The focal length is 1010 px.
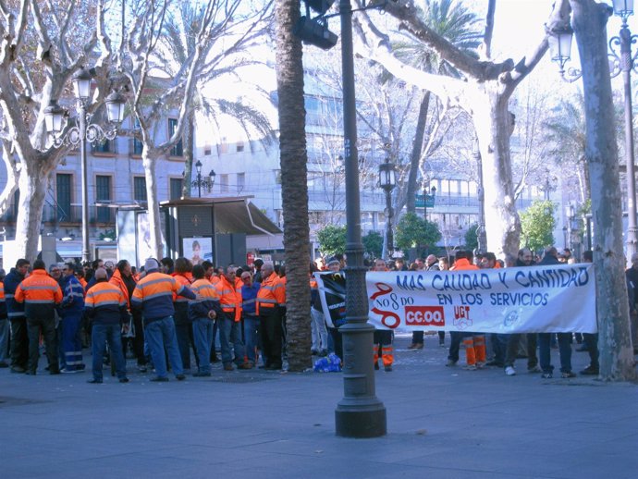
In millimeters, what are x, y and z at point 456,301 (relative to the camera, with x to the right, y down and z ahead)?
(2118, 963, 15570)

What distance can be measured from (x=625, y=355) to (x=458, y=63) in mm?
9229

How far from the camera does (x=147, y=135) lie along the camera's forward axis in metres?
28.0

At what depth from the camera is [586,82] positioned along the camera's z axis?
1301cm

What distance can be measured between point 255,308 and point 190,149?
2496 centimetres

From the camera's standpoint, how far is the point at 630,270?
16.7m

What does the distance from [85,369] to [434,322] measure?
6560 millimetres

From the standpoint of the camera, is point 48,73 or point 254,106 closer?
point 48,73

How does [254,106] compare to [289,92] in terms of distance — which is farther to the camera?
[254,106]

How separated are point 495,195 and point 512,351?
21.0ft

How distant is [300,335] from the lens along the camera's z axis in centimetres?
1609

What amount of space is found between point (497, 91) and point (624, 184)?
42.5 m

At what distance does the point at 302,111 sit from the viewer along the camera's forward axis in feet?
53.5

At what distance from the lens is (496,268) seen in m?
15.1

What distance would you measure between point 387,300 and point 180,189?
1775 inches

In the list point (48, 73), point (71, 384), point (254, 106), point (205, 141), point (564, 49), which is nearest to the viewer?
point (71, 384)

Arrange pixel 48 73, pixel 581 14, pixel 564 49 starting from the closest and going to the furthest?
1. pixel 581 14
2. pixel 564 49
3. pixel 48 73

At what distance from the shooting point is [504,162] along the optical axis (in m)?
20.6

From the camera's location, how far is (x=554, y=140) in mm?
53375

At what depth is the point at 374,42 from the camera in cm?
2241

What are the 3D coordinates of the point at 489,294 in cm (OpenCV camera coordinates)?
(255, 82, 1510)

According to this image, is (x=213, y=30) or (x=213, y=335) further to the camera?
(x=213, y=30)

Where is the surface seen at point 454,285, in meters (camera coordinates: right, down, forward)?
(2.09, 0.71, 15.56)
